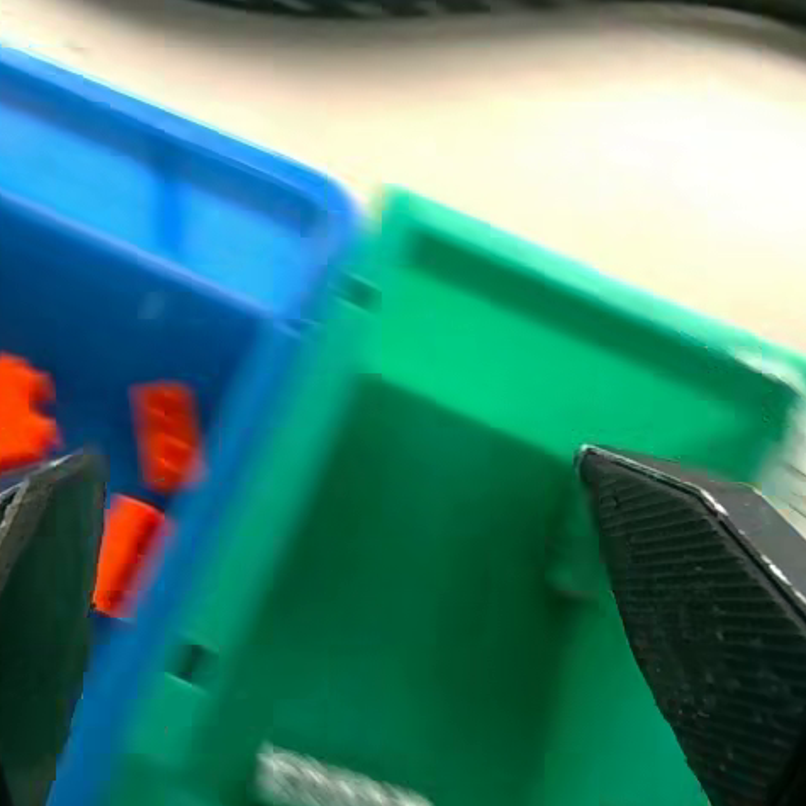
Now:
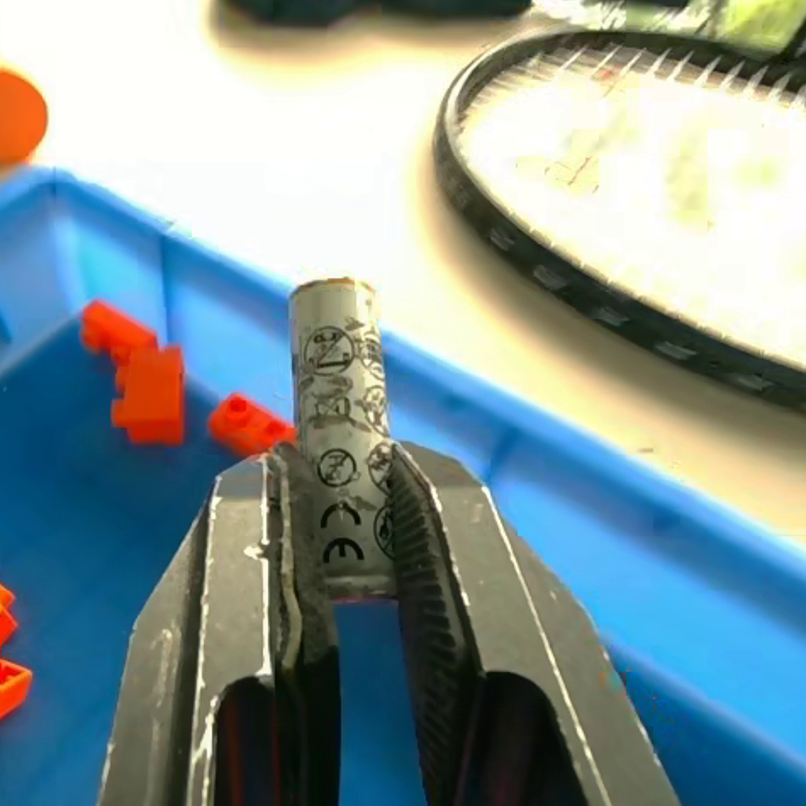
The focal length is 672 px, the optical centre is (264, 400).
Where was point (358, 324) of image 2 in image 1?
out of view
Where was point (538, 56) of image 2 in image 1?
out of view
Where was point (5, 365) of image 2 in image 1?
out of view
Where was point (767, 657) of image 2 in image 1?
[41, 153]
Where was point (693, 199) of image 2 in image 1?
out of view
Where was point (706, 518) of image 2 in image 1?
out of view
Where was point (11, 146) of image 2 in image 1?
out of view
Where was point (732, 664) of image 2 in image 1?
[38, 172]
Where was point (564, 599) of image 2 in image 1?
on the gripper
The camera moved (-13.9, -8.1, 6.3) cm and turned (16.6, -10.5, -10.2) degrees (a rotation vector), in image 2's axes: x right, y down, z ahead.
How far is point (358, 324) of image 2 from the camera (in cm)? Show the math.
Same point in image 1: out of view, so can't triangulate
Depth ≈ 10.8 cm
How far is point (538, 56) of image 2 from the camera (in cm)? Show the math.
Same point in image 1: out of view, so can't triangulate
Depth ≈ 36.7 cm
